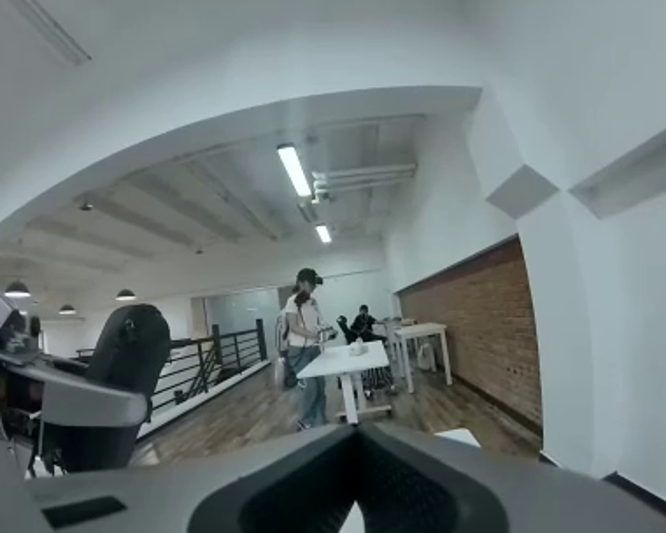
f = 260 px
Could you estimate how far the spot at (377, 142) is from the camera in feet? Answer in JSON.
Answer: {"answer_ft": 8.1}
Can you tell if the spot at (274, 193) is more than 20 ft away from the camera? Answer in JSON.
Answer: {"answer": false}
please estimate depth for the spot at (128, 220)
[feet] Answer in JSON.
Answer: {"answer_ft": 9.6}
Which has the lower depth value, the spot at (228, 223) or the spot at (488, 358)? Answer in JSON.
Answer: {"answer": "spot at (488, 358)"}
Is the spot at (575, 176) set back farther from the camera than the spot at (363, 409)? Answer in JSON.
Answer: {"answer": false}
